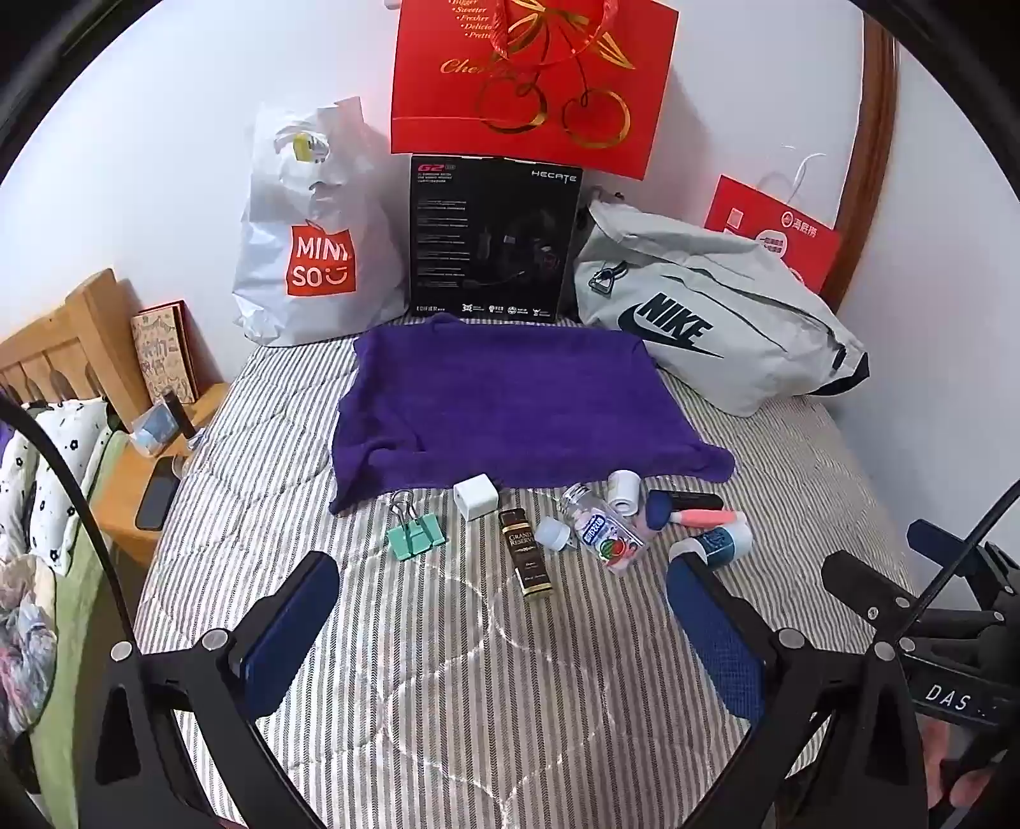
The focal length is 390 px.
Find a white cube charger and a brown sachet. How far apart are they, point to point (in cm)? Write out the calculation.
White cube charger: at (475, 501), depth ≈ 30.9 cm
Brown sachet: at (528, 555), depth ≈ 29.4 cm
Gap across the image ≈ 5.8 cm
Depth gap = 30.9 − 29.4 = 1.5 cm
Straight-line distance = √(gap across the image² + depth gap²) = √(5.8² + 1.5²) = 6.0 cm
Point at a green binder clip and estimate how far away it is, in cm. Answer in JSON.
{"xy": [415, 536], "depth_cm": 29.4}
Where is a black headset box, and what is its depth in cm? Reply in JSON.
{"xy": [495, 240], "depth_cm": 45.0}
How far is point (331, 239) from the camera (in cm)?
35.4
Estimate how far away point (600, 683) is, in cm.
23.4
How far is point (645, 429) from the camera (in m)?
0.409
